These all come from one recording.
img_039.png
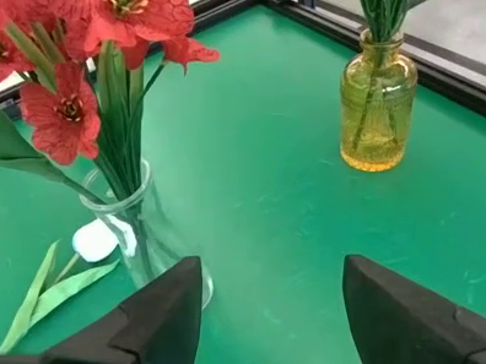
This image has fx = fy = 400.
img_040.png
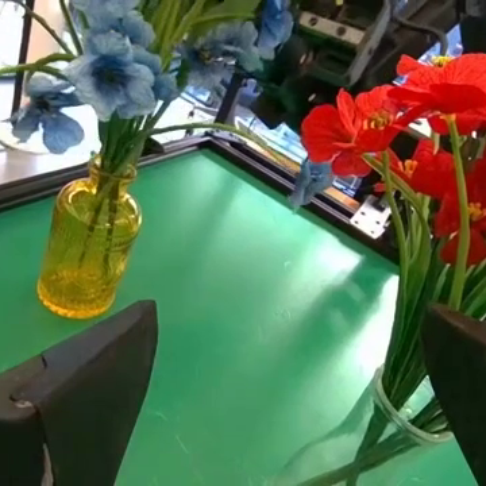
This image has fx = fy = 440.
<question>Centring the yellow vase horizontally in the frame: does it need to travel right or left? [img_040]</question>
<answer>right</answer>
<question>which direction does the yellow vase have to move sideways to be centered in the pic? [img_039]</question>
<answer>left</answer>
